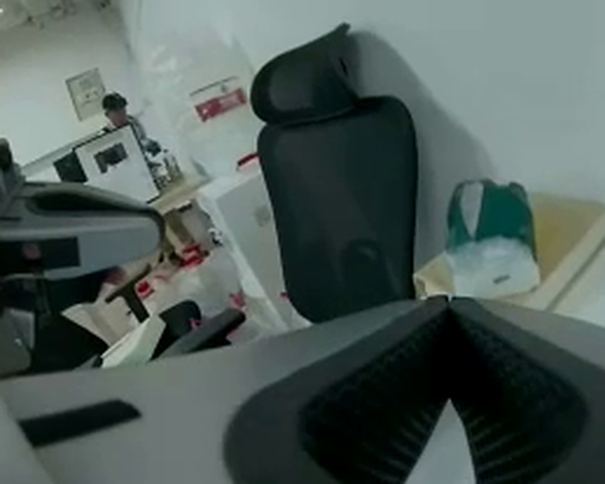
Which of these is closer to the viewer: the spot at <241, 223> or the spot at <501, 258>? -> The spot at <501, 258>
Measure the spot at <487, 132> to the spot at <178, 197>, straight line. -> About 221.7 centimeters
What is the distance between the camera and the spot at <494, 239>? -> About 30.5 centimeters
